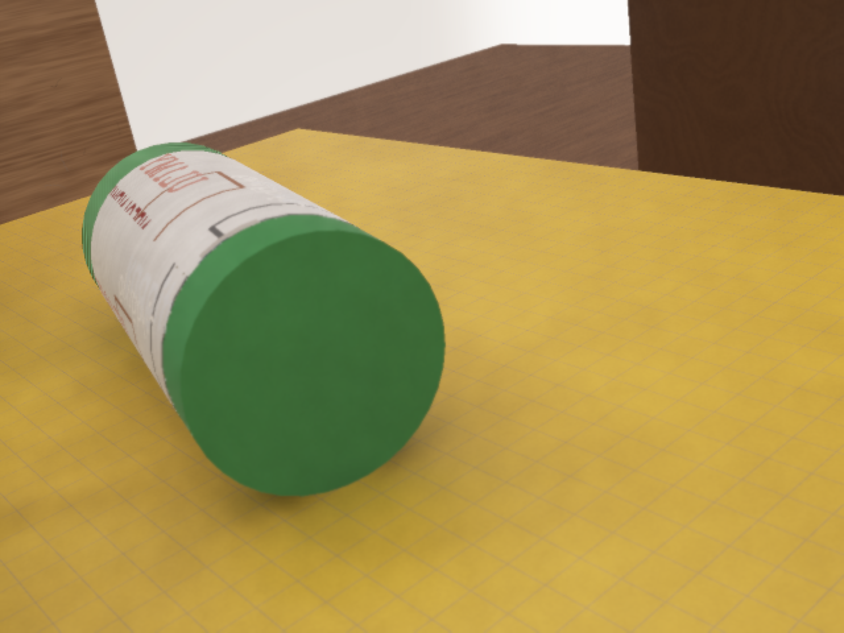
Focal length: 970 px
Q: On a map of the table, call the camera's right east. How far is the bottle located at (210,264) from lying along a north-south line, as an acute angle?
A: 23 degrees.
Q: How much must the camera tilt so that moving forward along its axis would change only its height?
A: 67 degrees.
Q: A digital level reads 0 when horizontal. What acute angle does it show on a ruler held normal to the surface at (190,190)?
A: 79 degrees.
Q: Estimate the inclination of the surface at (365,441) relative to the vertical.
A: 0 degrees.
